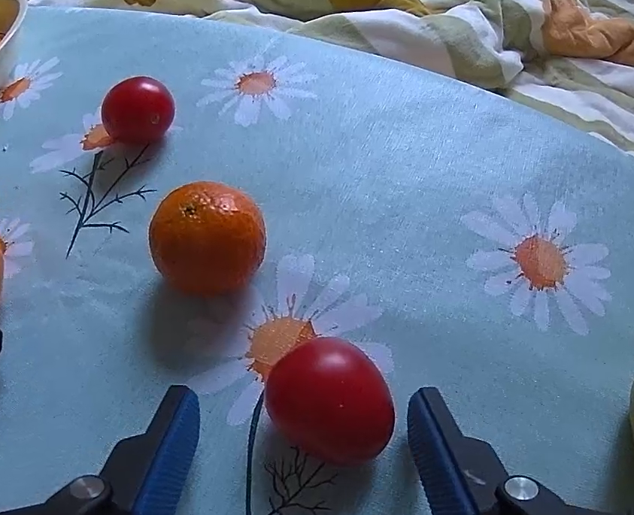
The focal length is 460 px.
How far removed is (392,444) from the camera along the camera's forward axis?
0.122m

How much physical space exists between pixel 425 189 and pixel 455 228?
0.79 inches

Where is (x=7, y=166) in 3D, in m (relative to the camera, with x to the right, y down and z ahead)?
(-0.149, -0.046, 0.185)

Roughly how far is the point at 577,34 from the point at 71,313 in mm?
724

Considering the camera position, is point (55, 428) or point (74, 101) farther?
point (74, 101)

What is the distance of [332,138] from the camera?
187mm

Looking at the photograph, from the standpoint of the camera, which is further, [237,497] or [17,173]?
[17,173]

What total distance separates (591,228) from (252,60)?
0.177m

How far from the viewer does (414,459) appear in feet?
0.365

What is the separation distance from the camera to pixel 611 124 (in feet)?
1.562

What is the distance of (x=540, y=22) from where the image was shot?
0.538 m

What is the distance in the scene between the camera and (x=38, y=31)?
0.261 meters

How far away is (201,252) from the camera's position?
127 mm

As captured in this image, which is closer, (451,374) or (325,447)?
(325,447)

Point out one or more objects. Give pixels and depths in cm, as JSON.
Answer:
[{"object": "light blue daisy tablecloth", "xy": [448, 190], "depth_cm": 17.3}, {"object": "red tomato", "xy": [328, 398], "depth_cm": 10.8}]

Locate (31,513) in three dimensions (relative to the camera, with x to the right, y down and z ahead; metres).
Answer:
(-0.054, 0.048, 0.066)

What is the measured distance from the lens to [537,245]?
15.9cm
